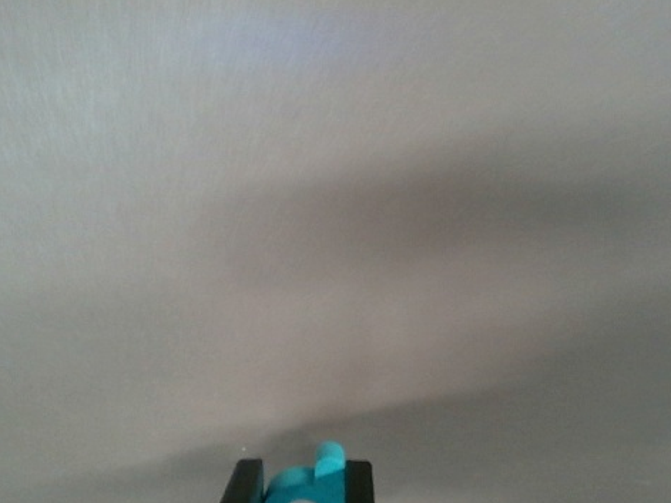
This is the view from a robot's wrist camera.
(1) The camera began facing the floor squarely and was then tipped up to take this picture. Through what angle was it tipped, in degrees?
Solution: 11
